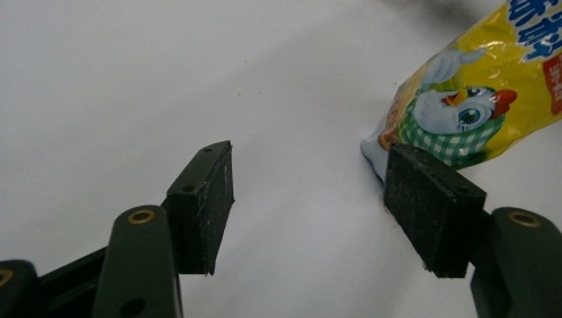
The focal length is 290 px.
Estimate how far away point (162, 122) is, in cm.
19.8
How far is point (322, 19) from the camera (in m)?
0.29
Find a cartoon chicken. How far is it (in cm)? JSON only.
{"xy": [453, 119], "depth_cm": 16.1}
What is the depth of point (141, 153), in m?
0.18
